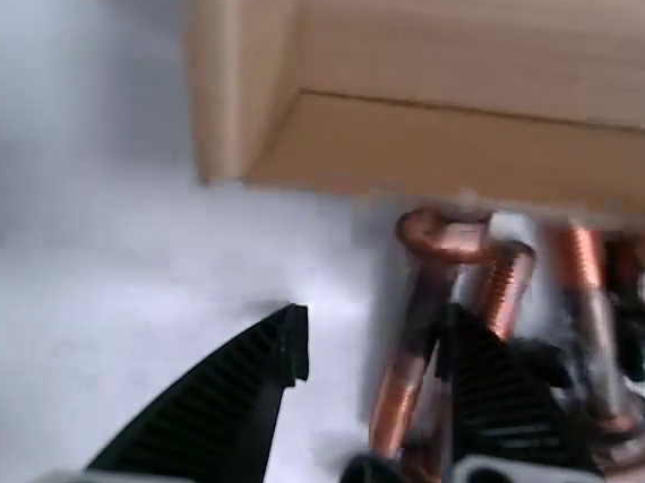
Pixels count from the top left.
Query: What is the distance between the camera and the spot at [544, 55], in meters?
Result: 0.108
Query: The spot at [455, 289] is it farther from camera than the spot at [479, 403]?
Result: Yes
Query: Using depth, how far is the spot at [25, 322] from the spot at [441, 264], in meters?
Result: 0.114
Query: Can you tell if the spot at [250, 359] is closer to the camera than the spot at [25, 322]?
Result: Yes
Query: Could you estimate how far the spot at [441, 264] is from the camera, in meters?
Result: 0.125
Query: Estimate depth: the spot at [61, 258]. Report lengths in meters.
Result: 0.135
